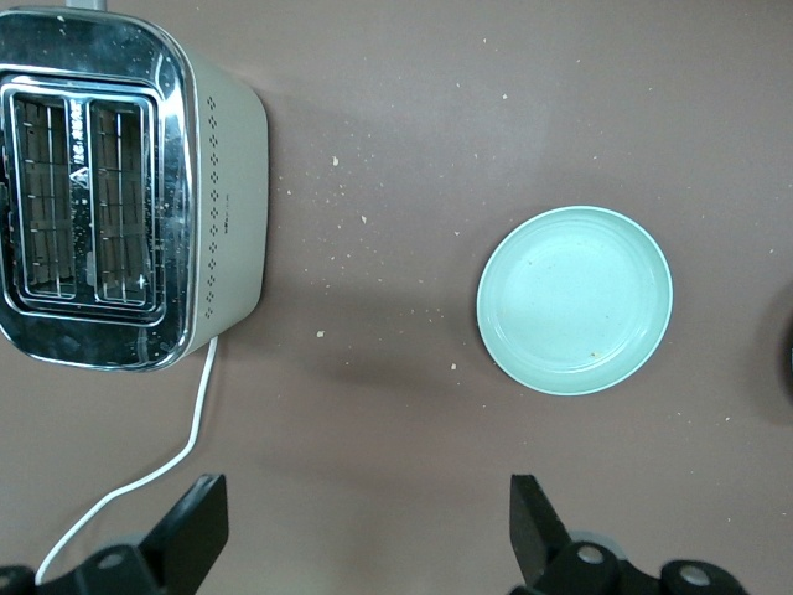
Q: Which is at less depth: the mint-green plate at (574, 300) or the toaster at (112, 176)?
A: The toaster.
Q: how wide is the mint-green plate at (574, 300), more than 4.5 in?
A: Yes.
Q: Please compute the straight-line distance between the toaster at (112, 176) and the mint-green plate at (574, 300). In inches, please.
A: 17.1 in.
